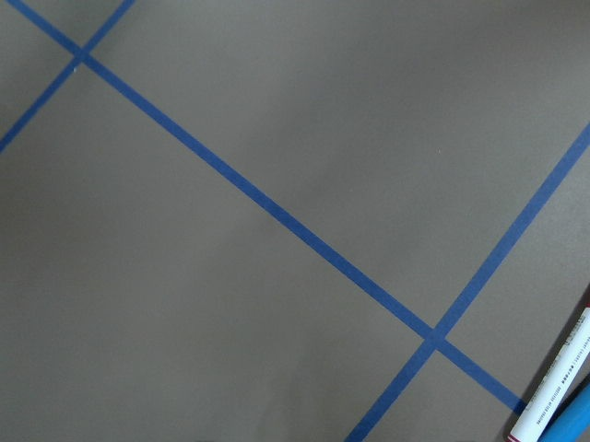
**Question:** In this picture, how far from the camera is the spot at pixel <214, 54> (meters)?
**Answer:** Roughly 0.385 meters

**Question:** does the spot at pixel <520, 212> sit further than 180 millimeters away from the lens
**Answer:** Yep

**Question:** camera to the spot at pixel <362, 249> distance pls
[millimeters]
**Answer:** Roughly 335 millimeters

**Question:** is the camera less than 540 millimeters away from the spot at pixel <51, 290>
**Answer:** Yep

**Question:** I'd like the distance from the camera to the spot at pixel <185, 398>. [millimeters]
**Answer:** Roughly 333 millimeters

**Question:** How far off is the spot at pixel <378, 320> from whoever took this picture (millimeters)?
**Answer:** Roughly 324 millimeters

